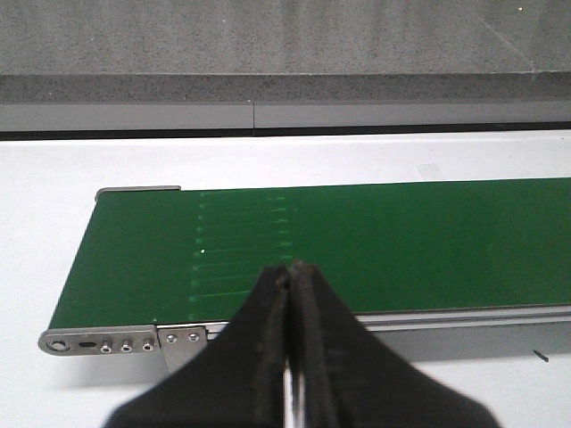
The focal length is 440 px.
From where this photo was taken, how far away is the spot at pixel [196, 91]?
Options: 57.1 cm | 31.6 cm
57.1 cm
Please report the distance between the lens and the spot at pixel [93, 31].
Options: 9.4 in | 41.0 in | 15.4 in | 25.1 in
25.1 in
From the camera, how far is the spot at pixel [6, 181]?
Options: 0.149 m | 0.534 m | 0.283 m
0.534 m
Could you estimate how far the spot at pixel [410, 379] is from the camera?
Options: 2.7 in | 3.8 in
2.7 in
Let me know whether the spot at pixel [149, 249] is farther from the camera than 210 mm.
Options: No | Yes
Yes
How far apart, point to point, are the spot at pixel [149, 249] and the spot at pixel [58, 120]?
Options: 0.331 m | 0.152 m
0.331 m
